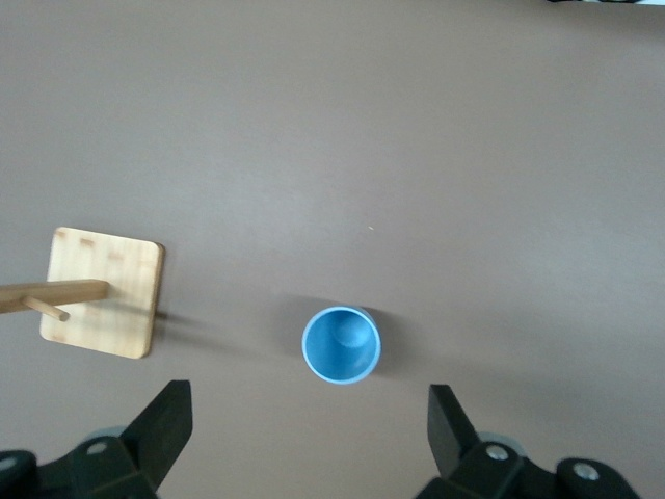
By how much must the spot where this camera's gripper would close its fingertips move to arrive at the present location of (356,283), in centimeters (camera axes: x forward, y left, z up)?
(34.6, -3.7, 2.5)

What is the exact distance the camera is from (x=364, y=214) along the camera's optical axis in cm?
51.0

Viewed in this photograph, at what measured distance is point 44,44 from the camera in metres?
0.572

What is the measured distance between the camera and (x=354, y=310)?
43.6 centimetres

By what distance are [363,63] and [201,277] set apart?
1.144ft

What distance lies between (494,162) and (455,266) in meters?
0.135

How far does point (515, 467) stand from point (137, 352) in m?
0.544

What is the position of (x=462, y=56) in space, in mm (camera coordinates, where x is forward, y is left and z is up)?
(496, -158, 245)

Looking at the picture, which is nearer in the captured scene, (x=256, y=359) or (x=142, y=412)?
(x=142, y=412)

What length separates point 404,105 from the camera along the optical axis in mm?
505

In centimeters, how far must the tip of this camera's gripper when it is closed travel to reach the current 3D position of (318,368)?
26.2

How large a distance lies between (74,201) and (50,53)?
0.215 m

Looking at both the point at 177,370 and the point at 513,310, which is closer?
the point at 513,310

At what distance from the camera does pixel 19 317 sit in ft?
1.880

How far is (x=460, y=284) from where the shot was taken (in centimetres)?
49.4

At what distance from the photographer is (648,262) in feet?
1.531

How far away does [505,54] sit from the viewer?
0.490 metres

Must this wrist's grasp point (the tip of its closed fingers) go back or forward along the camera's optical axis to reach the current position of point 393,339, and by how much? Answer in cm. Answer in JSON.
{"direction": "forward", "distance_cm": 33.9}

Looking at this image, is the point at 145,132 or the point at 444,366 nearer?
the point at 444,366

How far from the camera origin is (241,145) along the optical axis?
532mm

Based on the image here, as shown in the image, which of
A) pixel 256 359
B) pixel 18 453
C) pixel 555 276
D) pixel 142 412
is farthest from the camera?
pixel 256 359

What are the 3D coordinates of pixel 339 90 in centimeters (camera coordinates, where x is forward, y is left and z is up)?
(51.6, -0.5, 20.9)

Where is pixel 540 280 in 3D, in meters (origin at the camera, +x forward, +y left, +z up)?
(0.482, -0.247, -0.032)

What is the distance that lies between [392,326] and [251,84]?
36.5 centimetres

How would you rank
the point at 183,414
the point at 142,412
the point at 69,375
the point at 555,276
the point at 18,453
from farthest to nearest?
the point at 69,375 → the point at 555,276 → the point at 183,414 → the point at 142,412 → the point at 18,453

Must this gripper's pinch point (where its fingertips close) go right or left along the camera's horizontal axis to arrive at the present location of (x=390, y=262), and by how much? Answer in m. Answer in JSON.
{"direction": "right", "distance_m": 0.078}

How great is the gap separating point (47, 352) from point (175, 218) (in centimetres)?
27.0
